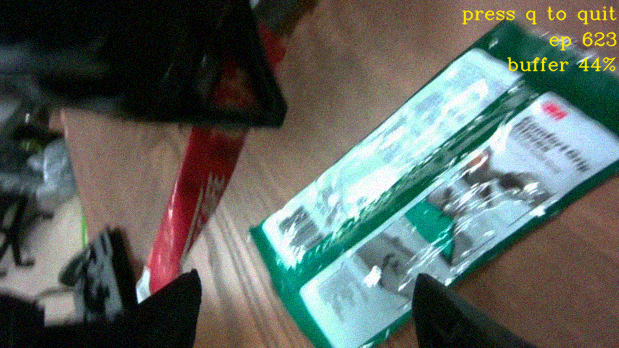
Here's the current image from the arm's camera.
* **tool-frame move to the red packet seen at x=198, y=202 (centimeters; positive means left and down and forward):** [4.3, -0.9, 3.6]
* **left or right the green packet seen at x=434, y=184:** right
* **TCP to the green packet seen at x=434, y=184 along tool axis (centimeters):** 13.8
